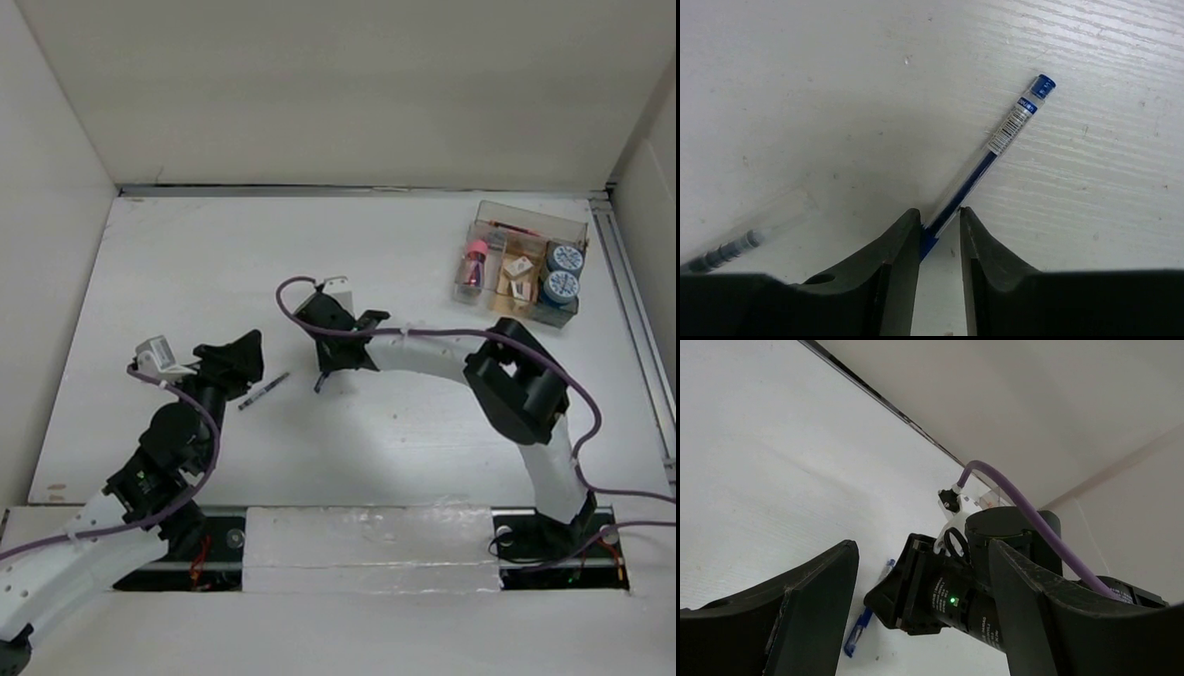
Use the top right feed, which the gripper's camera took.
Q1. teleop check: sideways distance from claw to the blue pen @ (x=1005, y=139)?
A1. That's 2.8 cm to the right.

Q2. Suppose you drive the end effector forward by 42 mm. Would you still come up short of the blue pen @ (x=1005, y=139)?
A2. No.

